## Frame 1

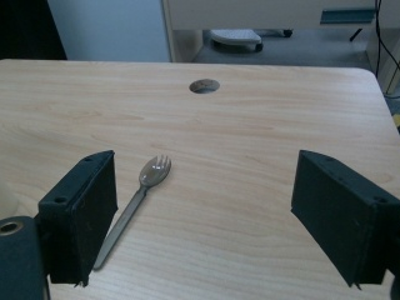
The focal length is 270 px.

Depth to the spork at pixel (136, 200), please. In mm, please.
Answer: 265 mm.
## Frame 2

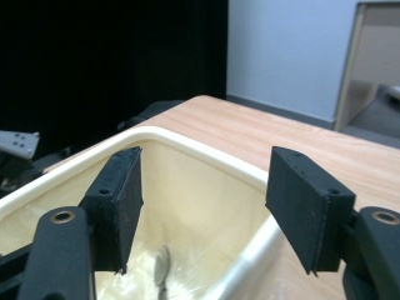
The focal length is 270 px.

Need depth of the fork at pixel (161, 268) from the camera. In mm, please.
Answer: 284 mm.
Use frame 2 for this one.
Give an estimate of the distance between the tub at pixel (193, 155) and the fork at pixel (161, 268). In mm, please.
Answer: 142 mm.
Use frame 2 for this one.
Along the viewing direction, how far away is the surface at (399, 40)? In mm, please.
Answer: 1195 mm.
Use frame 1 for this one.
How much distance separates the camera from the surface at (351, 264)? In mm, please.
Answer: 73 mm.
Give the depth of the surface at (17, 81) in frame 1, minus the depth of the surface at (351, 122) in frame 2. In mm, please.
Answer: -1133 mm.
